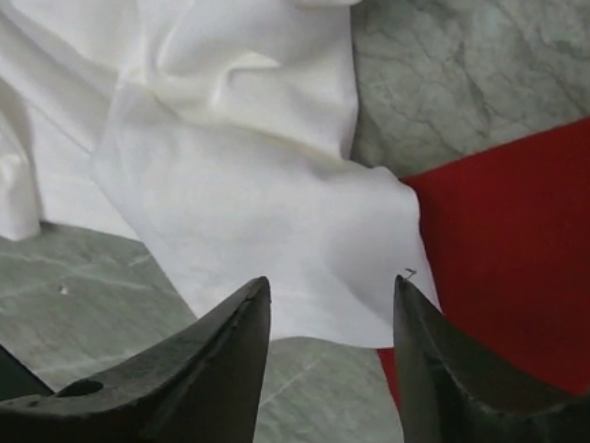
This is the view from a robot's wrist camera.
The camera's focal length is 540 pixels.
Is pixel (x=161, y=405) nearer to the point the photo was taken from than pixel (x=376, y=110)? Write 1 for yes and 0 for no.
1
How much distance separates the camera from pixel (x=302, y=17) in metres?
0.156
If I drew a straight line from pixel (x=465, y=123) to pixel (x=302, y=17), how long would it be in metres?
0.069
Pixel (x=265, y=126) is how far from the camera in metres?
0.187
